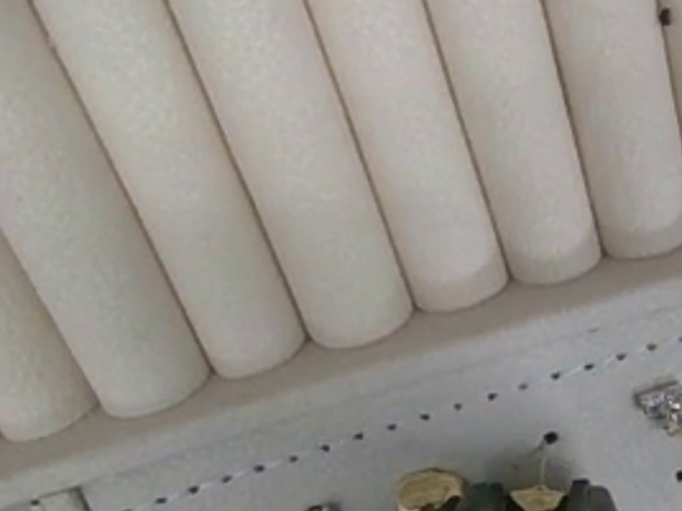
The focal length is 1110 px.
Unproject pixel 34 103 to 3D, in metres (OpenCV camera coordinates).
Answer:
(-0.032, -0.016, 0.134)

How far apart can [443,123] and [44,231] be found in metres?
0.05

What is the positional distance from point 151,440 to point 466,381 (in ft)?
0.13

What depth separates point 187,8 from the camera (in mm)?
130

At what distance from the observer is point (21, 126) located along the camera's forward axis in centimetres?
13.5

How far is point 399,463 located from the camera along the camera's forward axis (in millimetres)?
146

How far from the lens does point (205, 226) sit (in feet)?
0.46

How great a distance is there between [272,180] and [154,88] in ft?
0.05

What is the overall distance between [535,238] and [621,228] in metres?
0.01

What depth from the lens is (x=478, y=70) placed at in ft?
0.44

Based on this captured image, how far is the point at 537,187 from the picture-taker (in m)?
0.14

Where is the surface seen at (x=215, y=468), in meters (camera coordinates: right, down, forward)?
(-0.015, 0.027, 0.146)

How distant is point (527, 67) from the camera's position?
13.3 centimetres

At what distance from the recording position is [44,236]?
14.0 centimetres

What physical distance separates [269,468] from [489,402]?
0.096 feet

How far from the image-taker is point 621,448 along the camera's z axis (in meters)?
0.14

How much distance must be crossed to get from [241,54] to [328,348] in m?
0.04

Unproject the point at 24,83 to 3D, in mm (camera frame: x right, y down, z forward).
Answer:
(-33, -18, 133)
